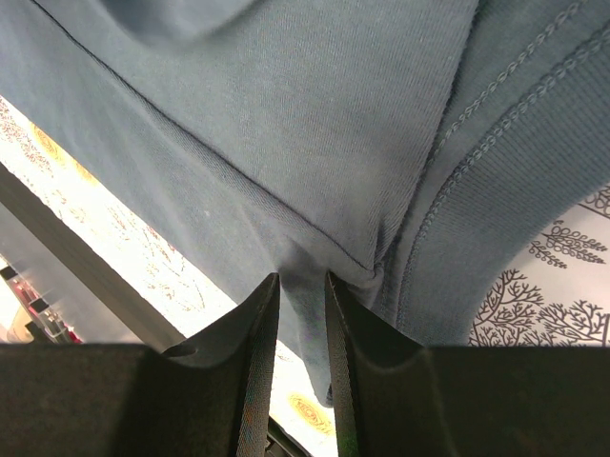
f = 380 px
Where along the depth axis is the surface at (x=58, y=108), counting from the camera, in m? 0.200 m
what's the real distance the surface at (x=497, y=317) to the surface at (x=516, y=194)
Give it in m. 0.047 m
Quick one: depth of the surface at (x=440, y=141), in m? 0.089 m
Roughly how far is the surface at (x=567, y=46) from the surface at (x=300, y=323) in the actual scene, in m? 0.131 m
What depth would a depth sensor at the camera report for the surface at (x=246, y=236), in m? 0.162 m
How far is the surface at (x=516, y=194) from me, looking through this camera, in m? 0.085 m
